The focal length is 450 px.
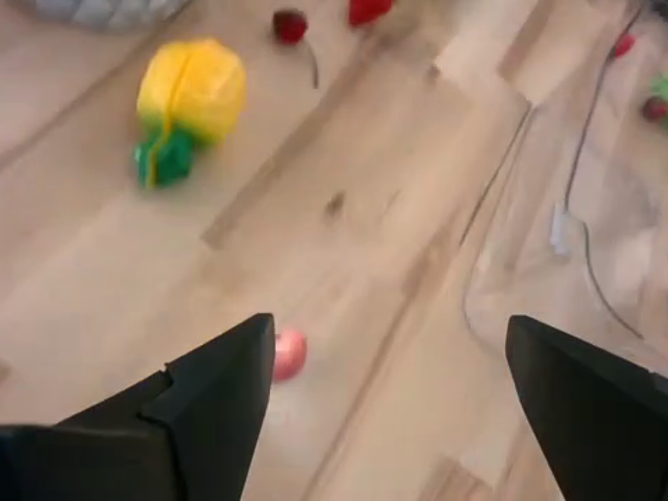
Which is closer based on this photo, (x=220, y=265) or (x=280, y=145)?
(x=220, y=265)

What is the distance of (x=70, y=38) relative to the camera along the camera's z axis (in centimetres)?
24.8

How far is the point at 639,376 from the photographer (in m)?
0.070

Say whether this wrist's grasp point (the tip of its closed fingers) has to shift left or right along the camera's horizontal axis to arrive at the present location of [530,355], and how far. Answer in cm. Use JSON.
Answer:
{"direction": "right", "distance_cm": 2.7}

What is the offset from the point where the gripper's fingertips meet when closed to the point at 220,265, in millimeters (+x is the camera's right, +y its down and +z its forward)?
(-74, -12, 131)

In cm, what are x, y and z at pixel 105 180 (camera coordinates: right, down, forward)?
(-11.6, -3.6, 23.2)

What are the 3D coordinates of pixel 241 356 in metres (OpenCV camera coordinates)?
(-0.017, 0.019, 0.082)

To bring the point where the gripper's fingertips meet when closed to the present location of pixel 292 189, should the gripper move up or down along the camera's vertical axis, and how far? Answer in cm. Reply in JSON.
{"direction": "up", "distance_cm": 5.6}

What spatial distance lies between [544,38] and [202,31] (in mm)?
310

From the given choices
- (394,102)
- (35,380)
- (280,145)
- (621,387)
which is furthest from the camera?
(394,102)

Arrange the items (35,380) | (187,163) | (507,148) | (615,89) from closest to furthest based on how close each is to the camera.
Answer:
(35,380)
(187,163)
(507,148)
(615,89)

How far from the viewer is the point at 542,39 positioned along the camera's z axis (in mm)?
405

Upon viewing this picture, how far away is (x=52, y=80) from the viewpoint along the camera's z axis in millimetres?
238

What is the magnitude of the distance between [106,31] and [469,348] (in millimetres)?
280

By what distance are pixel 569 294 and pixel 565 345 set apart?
0.271 metres

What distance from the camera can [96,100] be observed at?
0.243 m

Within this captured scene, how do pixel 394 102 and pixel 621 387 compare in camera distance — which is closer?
pixel 621 387

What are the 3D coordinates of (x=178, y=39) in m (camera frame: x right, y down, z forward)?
(-0.092, -0.126, 0.272)

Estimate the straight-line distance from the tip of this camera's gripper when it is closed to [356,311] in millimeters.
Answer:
152

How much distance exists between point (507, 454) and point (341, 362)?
119mm

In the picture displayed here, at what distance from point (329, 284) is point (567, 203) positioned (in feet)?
0.712

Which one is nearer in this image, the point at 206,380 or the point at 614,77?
the point at 206,380

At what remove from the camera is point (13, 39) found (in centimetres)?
23.7

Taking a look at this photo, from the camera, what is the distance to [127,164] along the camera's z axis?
239 mm

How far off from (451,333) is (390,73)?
189 mm

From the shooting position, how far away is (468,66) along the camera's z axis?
358 mm

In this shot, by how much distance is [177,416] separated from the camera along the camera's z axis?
61 mm
